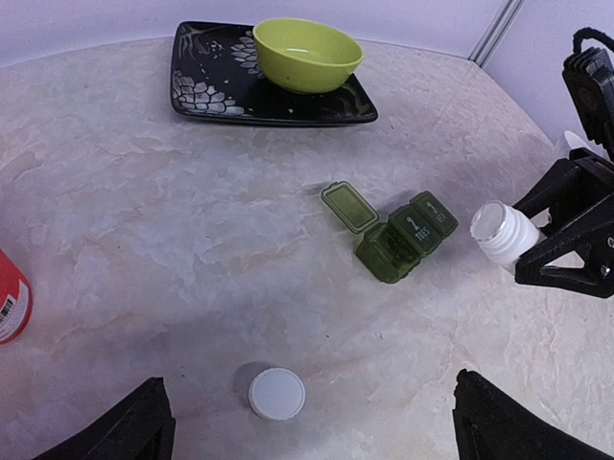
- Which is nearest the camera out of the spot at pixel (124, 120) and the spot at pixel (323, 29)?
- the spot at pixel (124, 120)
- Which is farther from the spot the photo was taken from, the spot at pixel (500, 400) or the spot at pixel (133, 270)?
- the spot at pixel (133, 270)
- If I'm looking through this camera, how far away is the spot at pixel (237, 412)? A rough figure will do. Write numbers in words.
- sixteen centimetres
